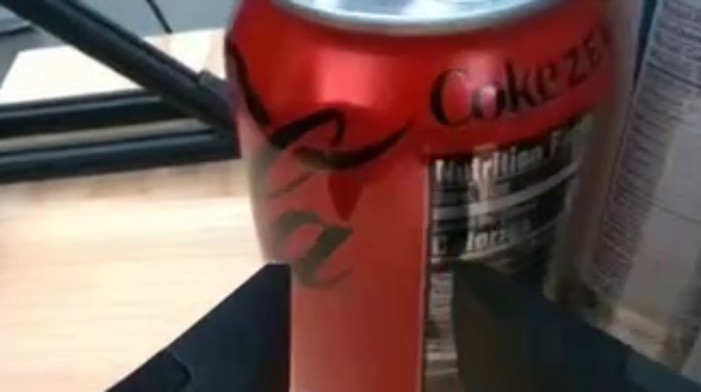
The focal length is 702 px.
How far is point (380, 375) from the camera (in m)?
0.131
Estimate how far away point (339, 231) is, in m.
0.114
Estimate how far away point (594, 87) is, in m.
0.115
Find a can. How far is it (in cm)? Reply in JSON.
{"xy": [406, 186], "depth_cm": 11.1}
